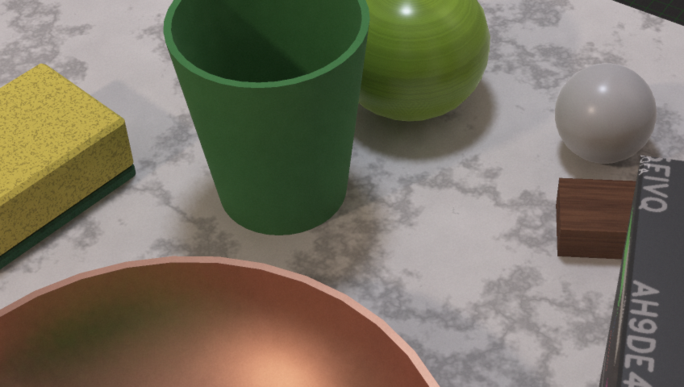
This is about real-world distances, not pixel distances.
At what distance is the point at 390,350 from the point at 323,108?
9.8cm

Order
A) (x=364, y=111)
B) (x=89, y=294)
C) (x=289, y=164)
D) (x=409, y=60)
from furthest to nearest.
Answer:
(x=364, y=111)
(x=409, y=60)
(x=289, y=164)
(x=89, y=294)

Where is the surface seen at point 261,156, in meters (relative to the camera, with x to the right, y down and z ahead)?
(-0.031, -0.014, 0.496)

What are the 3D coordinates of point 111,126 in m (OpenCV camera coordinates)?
(-0.096, -0.028, 0.539)

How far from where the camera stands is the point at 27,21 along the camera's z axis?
645mm

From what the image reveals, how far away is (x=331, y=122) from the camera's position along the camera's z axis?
494 millimetres

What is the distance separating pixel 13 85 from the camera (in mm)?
559

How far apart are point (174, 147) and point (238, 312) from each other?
129mm

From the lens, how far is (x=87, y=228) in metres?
0.545

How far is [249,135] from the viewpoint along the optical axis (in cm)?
48.6

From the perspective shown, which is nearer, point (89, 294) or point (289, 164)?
point (89, 294)

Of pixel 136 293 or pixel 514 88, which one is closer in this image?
pixel 136 293

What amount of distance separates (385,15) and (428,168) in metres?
0.070

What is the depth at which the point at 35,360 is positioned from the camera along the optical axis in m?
0.463

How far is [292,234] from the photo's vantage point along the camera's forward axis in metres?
0.538

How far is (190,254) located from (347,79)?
0.348ft

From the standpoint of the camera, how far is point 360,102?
0.567 m

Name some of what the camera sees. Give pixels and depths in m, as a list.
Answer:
- cup (273,125): 0.481 m
